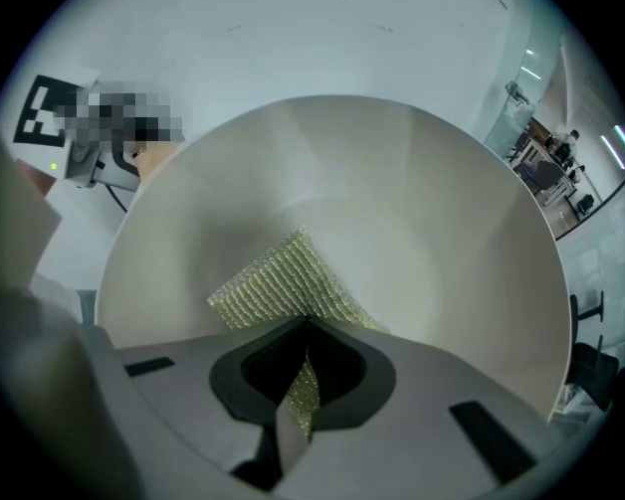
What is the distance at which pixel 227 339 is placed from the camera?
0.213 ft

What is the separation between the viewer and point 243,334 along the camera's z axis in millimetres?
74

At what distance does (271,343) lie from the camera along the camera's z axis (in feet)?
0.23

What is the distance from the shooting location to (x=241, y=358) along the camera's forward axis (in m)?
0.05

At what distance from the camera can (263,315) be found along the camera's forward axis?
0.402 ft

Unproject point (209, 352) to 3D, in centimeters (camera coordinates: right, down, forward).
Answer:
(-4.4, 4.4, 5.0)

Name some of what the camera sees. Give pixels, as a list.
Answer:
- yellow-green mesh scrubber (288, 284)

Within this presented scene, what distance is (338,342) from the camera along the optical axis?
0.07 m

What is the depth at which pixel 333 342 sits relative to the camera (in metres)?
0.08

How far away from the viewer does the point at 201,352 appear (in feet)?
0.16
